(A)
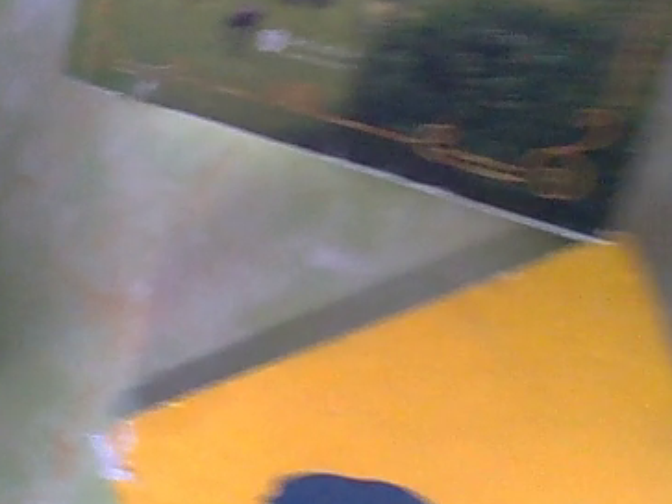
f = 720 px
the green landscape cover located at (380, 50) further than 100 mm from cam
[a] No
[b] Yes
[b]
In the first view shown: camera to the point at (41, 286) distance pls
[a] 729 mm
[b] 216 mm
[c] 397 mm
[b]
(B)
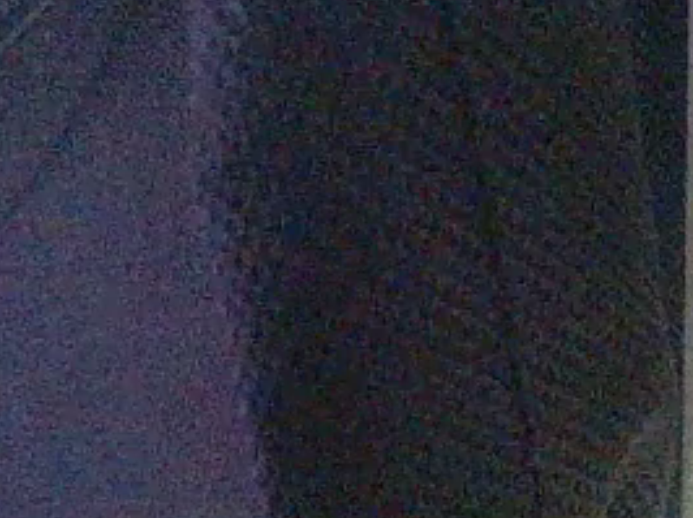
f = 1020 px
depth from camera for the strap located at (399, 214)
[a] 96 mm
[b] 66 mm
[b]
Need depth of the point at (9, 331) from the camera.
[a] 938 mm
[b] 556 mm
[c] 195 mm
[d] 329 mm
[c]
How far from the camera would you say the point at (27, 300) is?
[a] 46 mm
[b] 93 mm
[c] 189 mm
[c]
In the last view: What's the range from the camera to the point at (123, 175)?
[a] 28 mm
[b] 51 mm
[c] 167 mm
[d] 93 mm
[c]
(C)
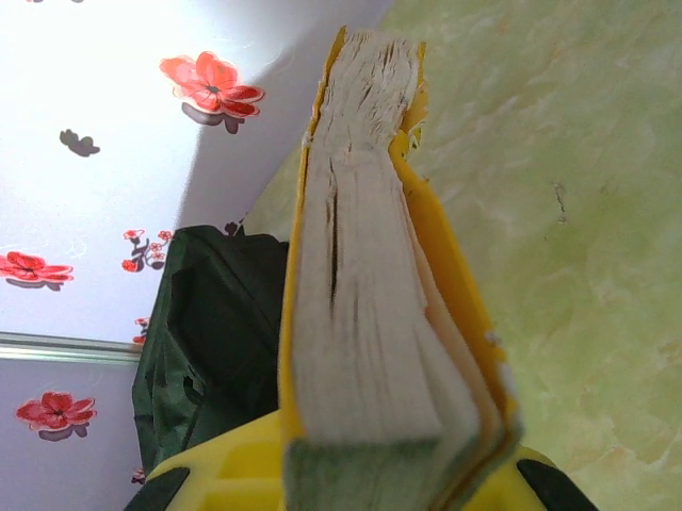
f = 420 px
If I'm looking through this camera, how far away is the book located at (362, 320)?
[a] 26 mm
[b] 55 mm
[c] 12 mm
[b]
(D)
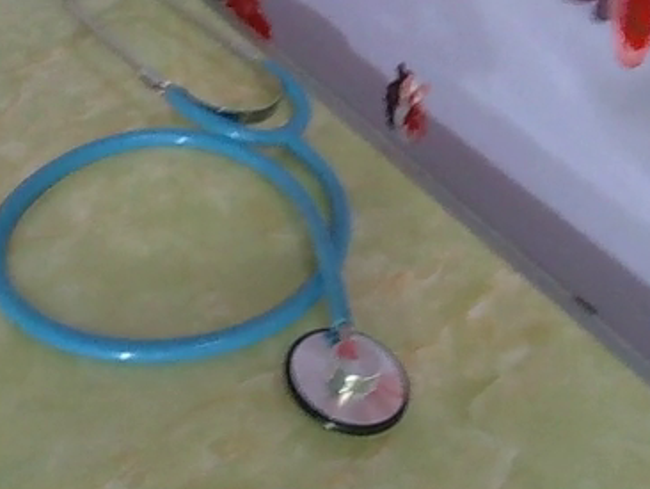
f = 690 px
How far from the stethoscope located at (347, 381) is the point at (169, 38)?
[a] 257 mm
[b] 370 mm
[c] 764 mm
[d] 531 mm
[a]
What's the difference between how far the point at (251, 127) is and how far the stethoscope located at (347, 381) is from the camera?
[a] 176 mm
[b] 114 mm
[b]
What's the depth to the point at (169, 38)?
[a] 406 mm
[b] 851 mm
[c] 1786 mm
[a]
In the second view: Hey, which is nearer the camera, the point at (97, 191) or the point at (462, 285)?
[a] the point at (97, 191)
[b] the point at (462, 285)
[b]
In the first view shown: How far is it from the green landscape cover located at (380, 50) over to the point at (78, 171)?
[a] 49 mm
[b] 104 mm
[b]
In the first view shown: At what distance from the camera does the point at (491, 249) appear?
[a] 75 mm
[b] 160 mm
[b]
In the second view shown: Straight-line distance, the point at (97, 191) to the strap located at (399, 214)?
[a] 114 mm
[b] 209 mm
[a]
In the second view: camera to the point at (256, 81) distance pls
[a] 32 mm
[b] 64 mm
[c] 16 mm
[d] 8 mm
[b]
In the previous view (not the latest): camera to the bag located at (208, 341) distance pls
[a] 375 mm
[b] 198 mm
[a]
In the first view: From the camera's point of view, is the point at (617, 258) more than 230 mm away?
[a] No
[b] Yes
[a]
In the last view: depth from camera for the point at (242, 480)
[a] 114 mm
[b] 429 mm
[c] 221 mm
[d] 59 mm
[c]
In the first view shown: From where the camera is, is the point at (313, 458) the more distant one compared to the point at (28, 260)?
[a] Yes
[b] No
[b]
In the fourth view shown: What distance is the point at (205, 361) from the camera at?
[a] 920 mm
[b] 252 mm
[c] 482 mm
[b]
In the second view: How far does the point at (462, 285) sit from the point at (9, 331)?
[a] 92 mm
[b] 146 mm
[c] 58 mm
[b]
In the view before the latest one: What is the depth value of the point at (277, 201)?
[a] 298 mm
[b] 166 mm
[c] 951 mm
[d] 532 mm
[d]
